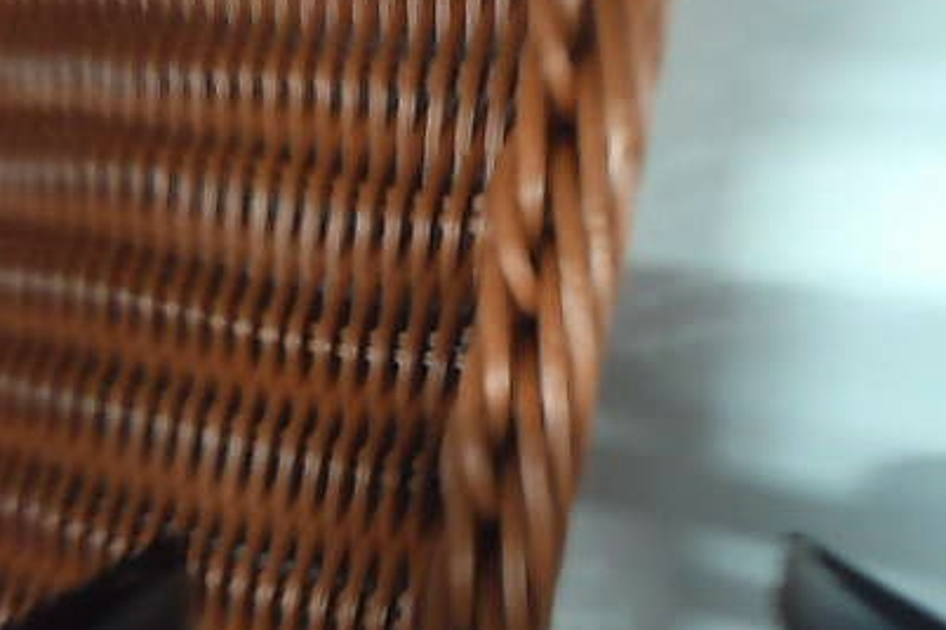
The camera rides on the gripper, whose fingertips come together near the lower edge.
how far to strafe and how far to raise or lower to aim at the basket near <257, 271>
left 4.4 cm, up 1.6 cm
